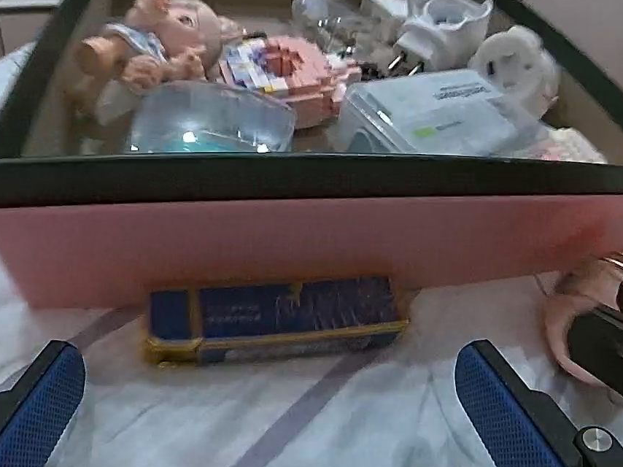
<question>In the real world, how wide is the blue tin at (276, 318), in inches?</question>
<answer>0.8</answer>
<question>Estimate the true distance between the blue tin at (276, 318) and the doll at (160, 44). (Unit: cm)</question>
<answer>12.8</answer>
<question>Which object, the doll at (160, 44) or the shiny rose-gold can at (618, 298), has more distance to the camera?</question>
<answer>doll</answer>
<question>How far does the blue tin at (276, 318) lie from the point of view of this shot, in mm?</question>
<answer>126</answer>
